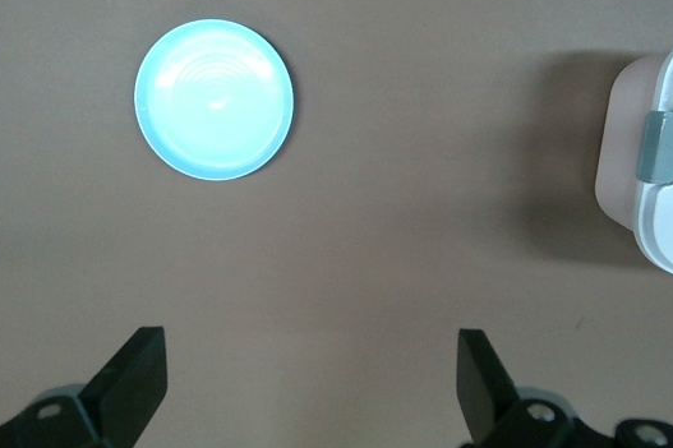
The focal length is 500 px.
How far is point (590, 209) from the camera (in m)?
0.604
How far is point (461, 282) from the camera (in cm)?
62.2
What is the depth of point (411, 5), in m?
0.571
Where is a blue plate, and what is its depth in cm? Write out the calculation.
Pixel: (212, 88)
Edges: (156, 42), (271, 157)
Apparent size = √((271 - 156)² + (157 - 42)²) = 163 px
True size ≈ 18.6 cm
Depth = focal length · true size / apparent size = 500 · 18.6 / 163 = 57.1 cm
